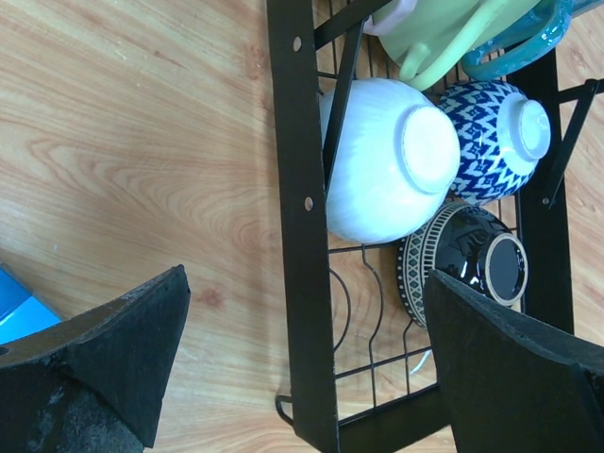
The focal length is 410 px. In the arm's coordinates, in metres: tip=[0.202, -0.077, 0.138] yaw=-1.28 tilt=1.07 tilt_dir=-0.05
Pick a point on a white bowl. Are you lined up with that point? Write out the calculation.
White bowl: pixel (397, 159)
Spot straight below the gripper: (196, 269)
Offset right in the image ≈ 0.090 m
Offset up in the image ≈ 0.066 m
Image right, in the arm's axes = (cos(yaw), sin(yaw)) = (cos(-1.28), sin(-1.28)) = (0.287, -0.958)
Image up, in the arm's axes = (-sin(yaw), cos(yaw)) = (0.958, 0.287)
Move = offset right × image right + offset up × image up = 0.090 × (0.287, -0.958) + 0.066 × (0.958, 0.287) = (0.089, -0.067) m
Goal = tip + move = (0.202, -0.077) + (0.089, -0.067) = (0.291, -0.144) m
Length of the move = √(0.089² + (-0.067)²) = 0.111 m
Lined up (within 0.02 m)? 0.111 ≥ 0.02, so no
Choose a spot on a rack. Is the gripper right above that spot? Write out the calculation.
Rack: pixel (364, 403)
Spot straight below the gripper: (196, 269)
Offset right in the image ≈ 0.143 m
Offset up in the image ≈ -0.109 m
Image right, in the arm's axes = (cos(yaw), sin(yaw)) = (cos(-1.28), sin(-1.28)) = (0.287, -0.958)
Image up, in the arm's axes = (-sin(yaw), cos(yaw)) = (0.958, 0.287)
Move = offset right × image right + offset up × image up = 0.143 × (0.287, -0.958) + (-0.109) × (0.958, 0.287) = (-0.063, -0.168) m
Goal = tip + move = (0.202, -0.077) + (-0.063, -0.168) = (0.139, -0.245) m
Length of the move = √((-0.063)² + (-0.168)²) = 0.179 m
Lined up (within 0.02 m)? 0.179 ≥ 0.02, so no
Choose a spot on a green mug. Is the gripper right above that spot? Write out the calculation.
Green mug: pixel (427, 35)
Spot straight below the gripper: (196, 269)
Offset right in the image ≈ 0.137 m
Offset up in the image ≈ 0.167 m
Image right, in the arm's axes = (cos(yaw), sin(yaw)) = (cos(-1.28), sin(-1.28)) = (0.287, -0.958)
Image up, in the arm's axes = (-sin(yaw), cos(yaw)) = (0.958, 0.287)
Move = offset right × image right + offset up × image up = 0.137 × (0.287, -0.958) + 0.167 × (0.958, 0.287) = (0.199, -0.083) m
Goal = tip + move = (0.202, -0.077) + (0.199, -0.083) = (0.401, -0.160) m
Length of the move = √(0.199² + (-0.083)²) = 0.216 m
Lined up (within 0.02 m)? 0.216 ≥ 0.02, so no
